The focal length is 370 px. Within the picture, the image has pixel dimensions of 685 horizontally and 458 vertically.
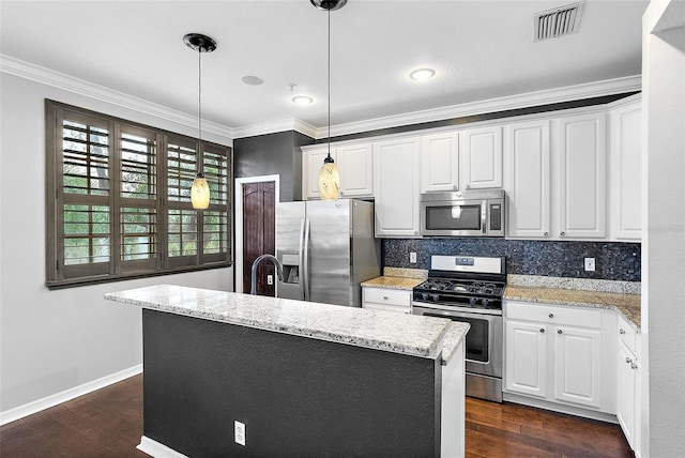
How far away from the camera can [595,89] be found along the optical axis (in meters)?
3.11

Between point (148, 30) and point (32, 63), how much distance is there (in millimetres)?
1245

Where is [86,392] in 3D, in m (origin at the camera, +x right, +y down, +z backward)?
(-2.26, 1.44, -3.22)

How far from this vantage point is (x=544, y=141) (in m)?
3.14

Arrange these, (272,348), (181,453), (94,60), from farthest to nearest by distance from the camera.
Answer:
(94,60)
(181,453)
(272,348)

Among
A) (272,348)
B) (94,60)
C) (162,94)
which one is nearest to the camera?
(272,348)

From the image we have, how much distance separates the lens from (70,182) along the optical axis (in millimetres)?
3100

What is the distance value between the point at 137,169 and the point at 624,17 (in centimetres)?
400

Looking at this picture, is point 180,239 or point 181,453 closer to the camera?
point 181,453

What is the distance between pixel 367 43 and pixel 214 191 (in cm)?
274

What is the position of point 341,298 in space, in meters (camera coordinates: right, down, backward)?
(-0.01, 0.67, -3.58)

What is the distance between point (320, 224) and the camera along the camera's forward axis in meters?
3.67

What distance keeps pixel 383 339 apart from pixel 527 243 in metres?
2.70

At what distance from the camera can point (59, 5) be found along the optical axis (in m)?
2.04

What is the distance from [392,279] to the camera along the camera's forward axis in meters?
3.91

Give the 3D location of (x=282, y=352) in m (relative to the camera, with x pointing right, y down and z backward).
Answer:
(-0.30, 0.60, -1.79)

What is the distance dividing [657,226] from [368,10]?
1.77 metres

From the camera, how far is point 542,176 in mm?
3150

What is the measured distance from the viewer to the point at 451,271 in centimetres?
379

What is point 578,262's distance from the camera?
3.28 metres

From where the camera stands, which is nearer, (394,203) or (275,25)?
(275,25)

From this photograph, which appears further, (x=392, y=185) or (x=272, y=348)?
(x=392, y=185)

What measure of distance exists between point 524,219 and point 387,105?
5.58ft
